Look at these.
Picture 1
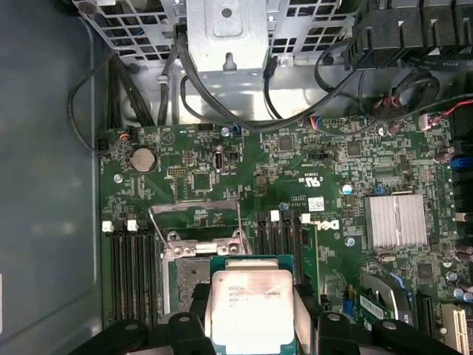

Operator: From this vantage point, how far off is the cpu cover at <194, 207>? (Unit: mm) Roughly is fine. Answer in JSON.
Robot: {"estimate_mm": 251}
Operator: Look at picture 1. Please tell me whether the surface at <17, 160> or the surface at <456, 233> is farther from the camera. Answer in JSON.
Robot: {"estimate": "surface at <456, 233>"}
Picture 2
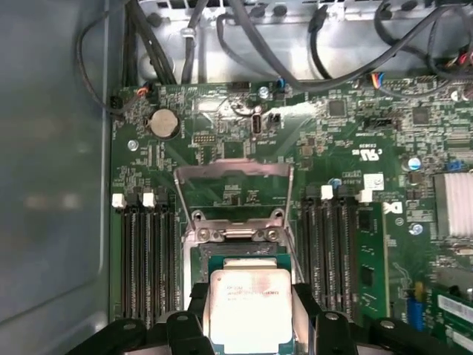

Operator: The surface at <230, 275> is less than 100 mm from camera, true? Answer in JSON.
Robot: {"estimate": false}
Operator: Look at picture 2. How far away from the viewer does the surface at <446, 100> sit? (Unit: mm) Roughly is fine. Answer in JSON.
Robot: {"estimate_mm": 207}
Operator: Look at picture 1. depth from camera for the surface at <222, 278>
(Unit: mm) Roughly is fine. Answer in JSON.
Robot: {"estimate_mm": 155}
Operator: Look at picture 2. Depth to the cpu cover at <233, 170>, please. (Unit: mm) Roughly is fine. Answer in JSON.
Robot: {"estimate_mm": 207}
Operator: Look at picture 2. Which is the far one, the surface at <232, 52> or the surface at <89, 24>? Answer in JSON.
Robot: {"estimate": "surface at <232, 52>"}
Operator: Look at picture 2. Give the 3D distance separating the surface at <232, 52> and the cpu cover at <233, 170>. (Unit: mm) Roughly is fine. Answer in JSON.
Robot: {"estimate_mm": 96}
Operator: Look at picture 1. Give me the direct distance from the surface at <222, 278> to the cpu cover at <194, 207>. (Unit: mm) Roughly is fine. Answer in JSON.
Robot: {"estimate_mm": 104}
